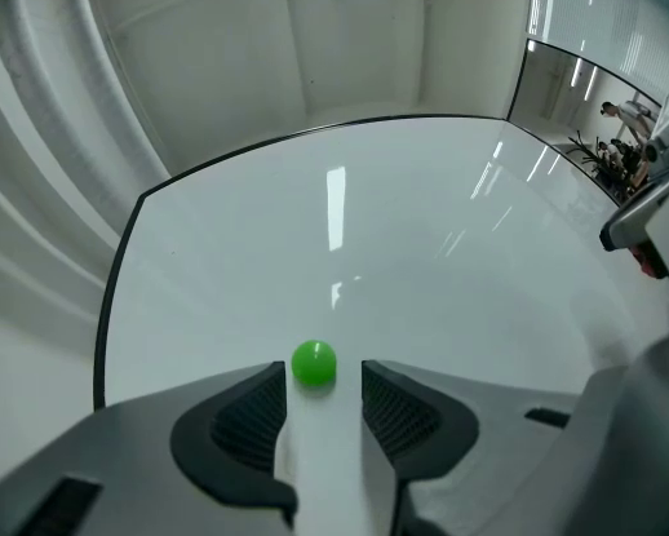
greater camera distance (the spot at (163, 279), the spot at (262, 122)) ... the spot at (262, 122)
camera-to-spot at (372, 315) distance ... 14.5 cm
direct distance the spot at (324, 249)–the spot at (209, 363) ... 13.9 cm
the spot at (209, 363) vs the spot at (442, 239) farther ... the spot at (442, 239)
